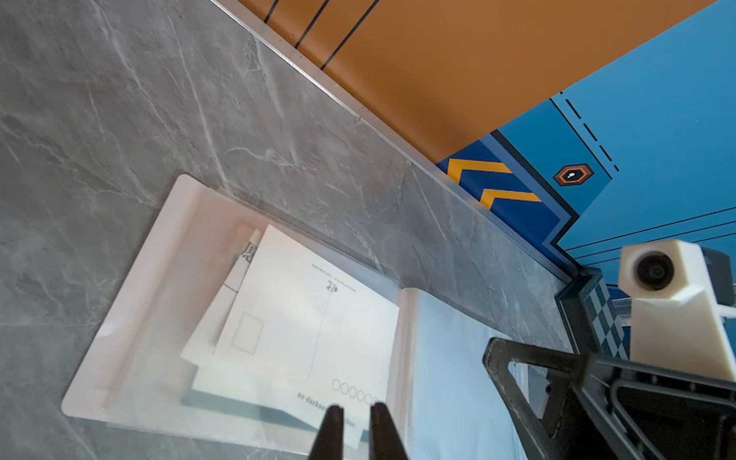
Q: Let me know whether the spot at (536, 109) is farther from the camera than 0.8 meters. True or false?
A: false
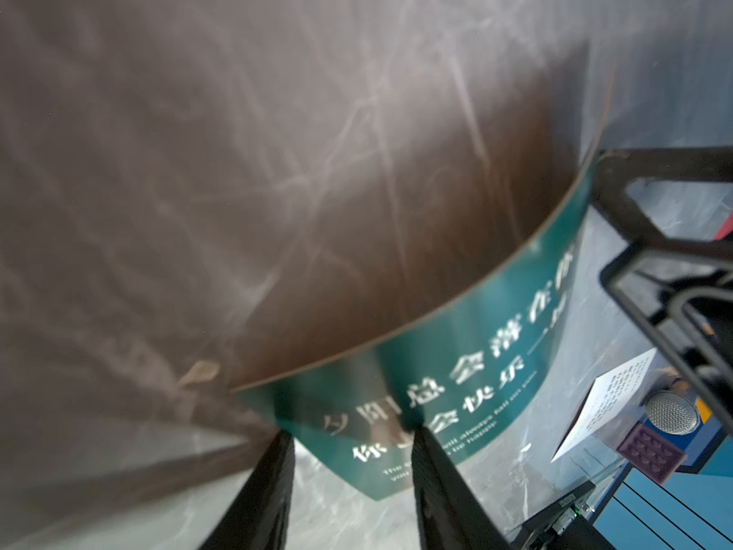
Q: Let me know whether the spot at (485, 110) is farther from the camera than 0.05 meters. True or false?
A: true
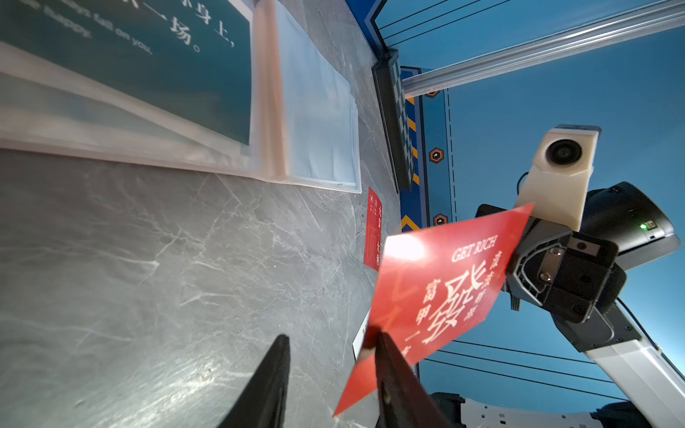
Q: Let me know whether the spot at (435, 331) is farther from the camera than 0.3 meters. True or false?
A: false
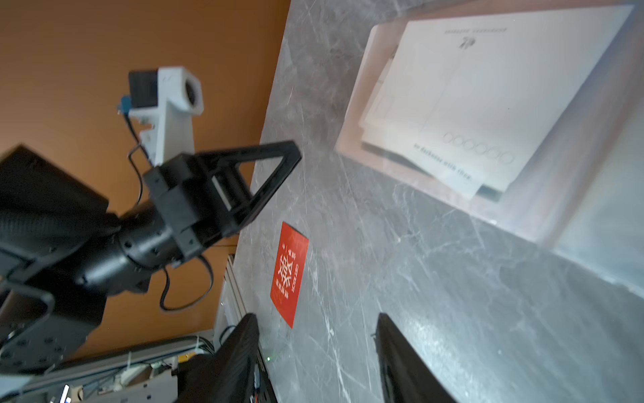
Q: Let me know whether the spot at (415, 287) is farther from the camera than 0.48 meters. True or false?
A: false
